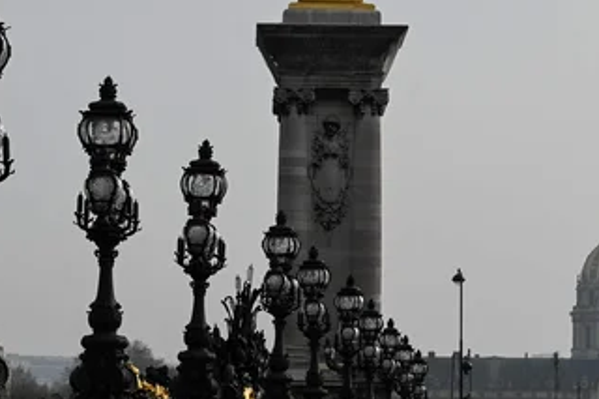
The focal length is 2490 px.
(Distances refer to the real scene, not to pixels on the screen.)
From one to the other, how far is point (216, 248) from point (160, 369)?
3120 mm

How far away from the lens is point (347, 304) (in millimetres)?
53221

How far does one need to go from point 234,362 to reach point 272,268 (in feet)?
11.9

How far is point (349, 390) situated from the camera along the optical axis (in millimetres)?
57523

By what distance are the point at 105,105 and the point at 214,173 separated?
6098 millimetres

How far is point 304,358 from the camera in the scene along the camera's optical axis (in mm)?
78501

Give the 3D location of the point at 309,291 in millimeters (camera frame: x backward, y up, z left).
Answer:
(-47356, -1742, -195)

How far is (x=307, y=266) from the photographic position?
47.1m

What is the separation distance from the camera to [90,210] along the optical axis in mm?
28555

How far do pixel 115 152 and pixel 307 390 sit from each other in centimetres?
2260

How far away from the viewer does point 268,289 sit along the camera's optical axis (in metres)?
42.0

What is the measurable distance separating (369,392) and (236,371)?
2561 centimetres

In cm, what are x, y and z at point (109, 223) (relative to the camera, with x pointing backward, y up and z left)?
(-2847, -28, 217)

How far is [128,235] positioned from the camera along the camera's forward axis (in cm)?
2874

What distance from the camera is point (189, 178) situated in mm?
34693

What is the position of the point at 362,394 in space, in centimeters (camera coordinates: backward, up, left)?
(-7560, -590, -190)

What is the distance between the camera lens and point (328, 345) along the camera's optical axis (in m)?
75.0
